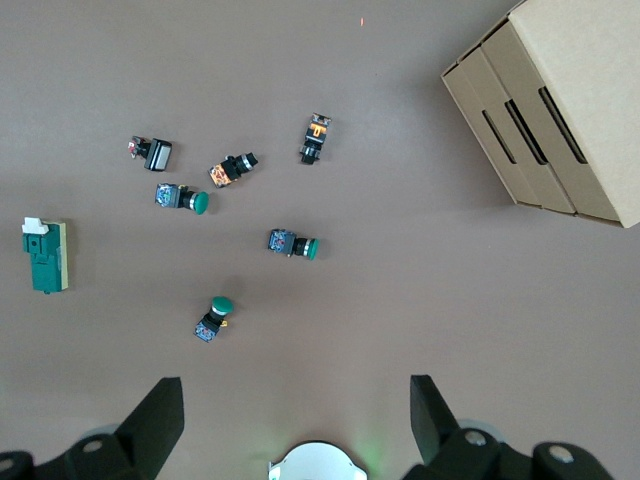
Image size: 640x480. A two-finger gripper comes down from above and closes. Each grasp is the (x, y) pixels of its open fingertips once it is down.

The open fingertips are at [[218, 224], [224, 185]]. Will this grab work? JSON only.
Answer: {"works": false, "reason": "misses"}

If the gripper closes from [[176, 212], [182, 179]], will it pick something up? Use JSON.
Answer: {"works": true}

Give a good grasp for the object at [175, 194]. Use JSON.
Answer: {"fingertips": [[183, 213], [188, 180]]}

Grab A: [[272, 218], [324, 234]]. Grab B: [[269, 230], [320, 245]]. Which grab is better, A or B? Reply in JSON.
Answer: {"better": "B", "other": "slips"}

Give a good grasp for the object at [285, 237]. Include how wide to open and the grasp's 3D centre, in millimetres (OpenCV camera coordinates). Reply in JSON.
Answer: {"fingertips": [[290, 258], [298, 226]], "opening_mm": 57, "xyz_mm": [-48, 1, 654]}

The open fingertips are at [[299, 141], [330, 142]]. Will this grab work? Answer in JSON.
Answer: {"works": true}

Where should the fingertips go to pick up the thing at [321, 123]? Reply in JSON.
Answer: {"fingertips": [[300, 136], [330, 145]]}

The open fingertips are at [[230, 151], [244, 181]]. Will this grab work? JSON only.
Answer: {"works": true}

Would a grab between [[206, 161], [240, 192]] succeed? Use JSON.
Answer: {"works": true}

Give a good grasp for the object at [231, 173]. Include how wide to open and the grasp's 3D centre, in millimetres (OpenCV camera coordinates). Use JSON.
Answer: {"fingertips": [[226, 153], [245, 181]], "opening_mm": 55, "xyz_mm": [-142, -121, 635]}

